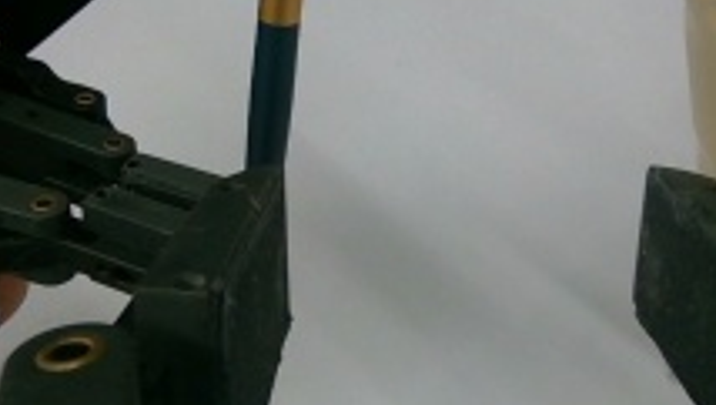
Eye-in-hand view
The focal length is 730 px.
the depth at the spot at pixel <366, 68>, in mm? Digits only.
356
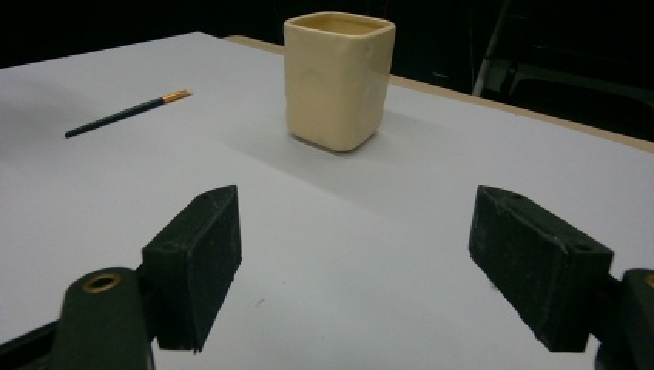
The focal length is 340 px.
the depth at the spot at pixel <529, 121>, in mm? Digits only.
410
